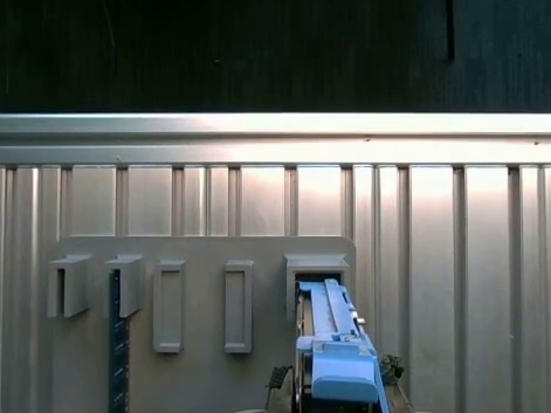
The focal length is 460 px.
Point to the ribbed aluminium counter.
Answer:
[511,286]

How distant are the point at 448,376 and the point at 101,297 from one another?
24.6 centimetres

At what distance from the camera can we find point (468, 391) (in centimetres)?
32.3

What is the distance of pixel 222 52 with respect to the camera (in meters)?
1.12

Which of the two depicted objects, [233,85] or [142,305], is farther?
[233,85]

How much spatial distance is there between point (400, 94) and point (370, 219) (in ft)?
2.79

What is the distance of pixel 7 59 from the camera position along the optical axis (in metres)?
1.16

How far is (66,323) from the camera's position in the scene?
0.33m

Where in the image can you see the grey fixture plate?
[200,378]

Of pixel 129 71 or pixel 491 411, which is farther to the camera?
pixel 129 71

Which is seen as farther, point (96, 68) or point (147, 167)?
point (96, 68)

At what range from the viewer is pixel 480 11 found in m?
1.08

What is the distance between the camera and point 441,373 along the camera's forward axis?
0.32m

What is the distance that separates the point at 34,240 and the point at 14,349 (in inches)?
3.02

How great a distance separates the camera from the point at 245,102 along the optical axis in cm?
111.6

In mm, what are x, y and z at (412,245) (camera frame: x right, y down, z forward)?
(97, 27, 323)

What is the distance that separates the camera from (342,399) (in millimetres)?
127

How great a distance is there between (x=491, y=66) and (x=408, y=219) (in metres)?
0.94

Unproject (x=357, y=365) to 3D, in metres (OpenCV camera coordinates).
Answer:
(0.023, 0.045, 0.133)
